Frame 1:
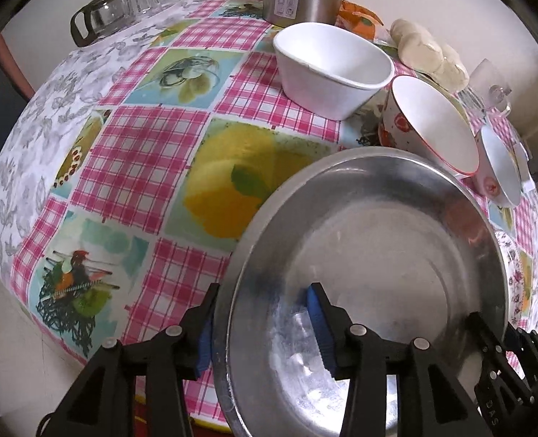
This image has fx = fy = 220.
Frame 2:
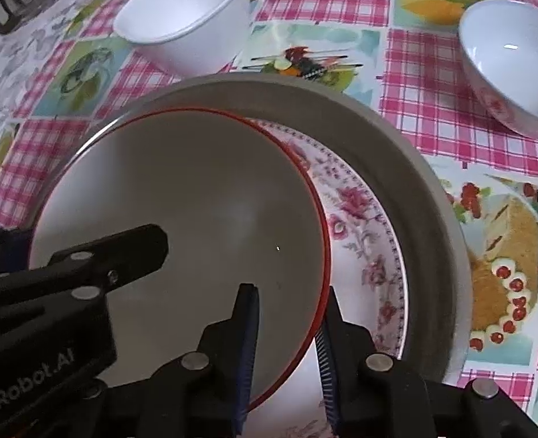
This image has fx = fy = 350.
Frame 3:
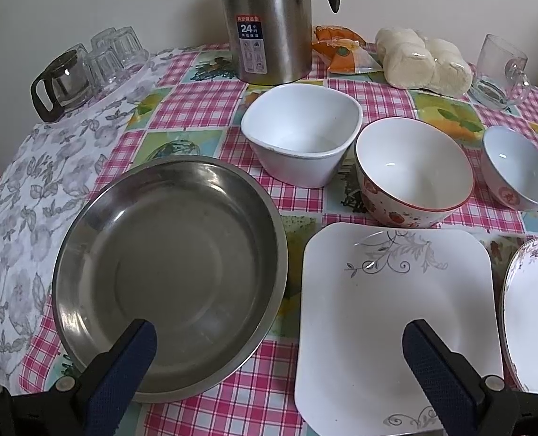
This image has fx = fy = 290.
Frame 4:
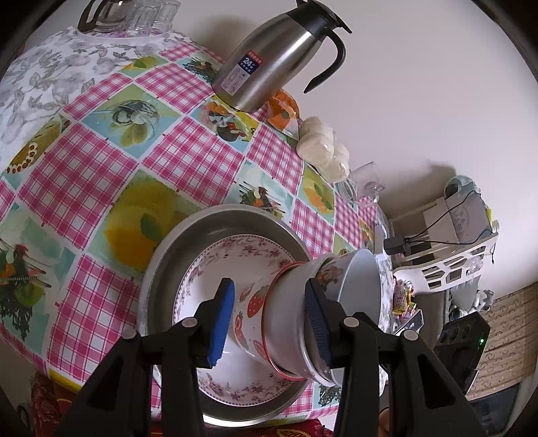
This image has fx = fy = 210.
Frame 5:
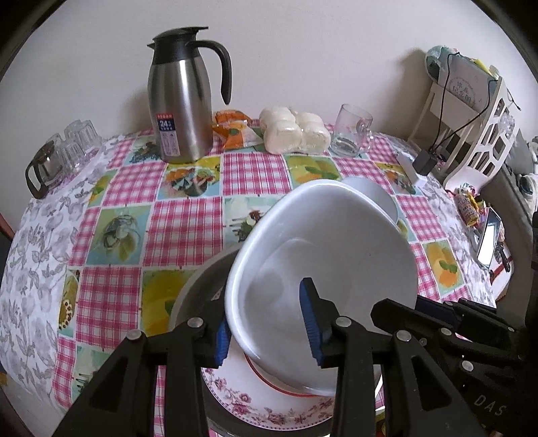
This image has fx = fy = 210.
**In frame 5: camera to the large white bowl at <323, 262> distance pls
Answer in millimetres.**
140 mm

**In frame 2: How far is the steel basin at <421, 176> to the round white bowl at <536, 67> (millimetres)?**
161 mm

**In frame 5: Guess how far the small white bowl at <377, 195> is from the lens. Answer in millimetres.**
331 mm

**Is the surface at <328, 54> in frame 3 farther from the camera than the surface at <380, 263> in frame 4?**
No

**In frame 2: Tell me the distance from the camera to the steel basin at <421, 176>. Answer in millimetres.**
145 mm

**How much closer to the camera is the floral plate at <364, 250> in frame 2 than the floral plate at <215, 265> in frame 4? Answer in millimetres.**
43 mm

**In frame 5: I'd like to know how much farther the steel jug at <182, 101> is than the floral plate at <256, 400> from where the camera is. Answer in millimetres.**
133 mm

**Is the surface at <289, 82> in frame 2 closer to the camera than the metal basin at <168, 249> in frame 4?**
No

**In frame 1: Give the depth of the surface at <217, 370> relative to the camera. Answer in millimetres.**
77 mm

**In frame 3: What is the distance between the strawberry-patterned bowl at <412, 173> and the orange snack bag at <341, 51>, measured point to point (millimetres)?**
231 mm

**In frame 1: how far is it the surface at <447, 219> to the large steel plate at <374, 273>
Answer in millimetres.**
83 mm

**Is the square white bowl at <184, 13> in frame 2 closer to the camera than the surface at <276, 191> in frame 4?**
Yes

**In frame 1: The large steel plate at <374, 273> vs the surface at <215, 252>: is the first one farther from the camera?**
No

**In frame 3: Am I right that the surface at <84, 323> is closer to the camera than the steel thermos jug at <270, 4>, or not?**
Yes

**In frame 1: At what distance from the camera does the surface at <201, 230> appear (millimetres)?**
161 mm

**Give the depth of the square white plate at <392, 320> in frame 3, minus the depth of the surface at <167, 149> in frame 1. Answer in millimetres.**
29 mm

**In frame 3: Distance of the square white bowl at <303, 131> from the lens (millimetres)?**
325 mm

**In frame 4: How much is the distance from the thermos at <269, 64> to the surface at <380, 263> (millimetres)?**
622 mm

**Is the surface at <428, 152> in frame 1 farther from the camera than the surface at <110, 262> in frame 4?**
No

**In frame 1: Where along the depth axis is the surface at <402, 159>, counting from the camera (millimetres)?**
123 mm

